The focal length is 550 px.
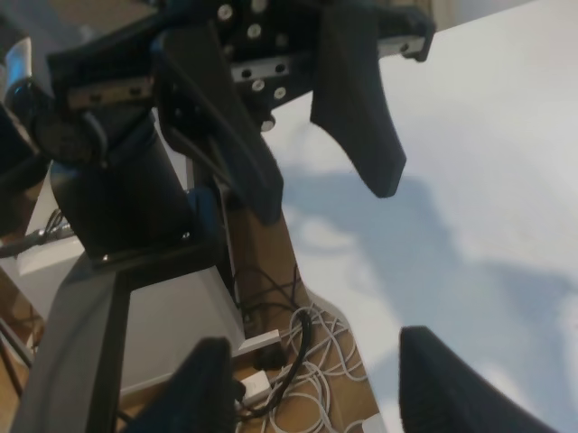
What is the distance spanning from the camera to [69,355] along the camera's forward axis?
0.406 meters

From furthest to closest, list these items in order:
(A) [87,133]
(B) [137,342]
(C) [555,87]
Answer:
1. (B) [137,342]
2. (C) [555,87]
3. (A) [87,133]

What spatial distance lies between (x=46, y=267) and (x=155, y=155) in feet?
1.989

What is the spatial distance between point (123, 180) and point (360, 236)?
0.666 ft

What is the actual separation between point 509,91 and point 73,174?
455 millimetres

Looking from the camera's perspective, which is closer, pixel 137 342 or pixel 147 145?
pixel 147 145

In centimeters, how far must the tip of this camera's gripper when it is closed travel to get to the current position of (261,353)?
103.6

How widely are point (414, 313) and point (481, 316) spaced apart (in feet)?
0.150

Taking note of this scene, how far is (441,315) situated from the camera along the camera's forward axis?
39.7 cm

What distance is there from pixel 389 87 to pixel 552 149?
8.90 inches

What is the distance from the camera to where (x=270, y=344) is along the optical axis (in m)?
1.121

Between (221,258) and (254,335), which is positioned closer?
(221,258)

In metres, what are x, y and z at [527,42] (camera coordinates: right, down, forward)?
(0.290, -0.214, 0.680)

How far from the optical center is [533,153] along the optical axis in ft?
1.682

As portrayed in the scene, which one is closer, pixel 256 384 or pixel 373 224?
pixel 373 224

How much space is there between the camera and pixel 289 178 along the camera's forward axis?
1.885 ft

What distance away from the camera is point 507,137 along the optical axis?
542 millimetres

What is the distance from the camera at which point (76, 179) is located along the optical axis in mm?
422

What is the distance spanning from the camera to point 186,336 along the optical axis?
3.412 feet

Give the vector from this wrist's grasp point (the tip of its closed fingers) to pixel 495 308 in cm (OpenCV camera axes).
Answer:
(14.1, 3.4, 27.0)

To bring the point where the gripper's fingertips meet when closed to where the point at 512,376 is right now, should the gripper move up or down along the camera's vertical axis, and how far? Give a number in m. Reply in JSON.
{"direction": "down", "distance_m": 0.070}

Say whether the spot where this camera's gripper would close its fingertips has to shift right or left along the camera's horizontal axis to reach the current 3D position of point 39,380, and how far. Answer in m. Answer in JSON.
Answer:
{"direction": "left", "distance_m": 0.181}

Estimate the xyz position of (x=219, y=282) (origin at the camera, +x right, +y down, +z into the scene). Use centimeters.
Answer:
(-13.6, 12.3, 103.9)

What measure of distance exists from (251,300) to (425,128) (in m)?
0.762

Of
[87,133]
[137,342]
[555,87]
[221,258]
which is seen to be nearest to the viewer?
[87,133]

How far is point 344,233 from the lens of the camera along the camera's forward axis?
48.8cm

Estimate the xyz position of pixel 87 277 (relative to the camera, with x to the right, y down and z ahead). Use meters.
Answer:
(-0.170, 0.050, 0.462)
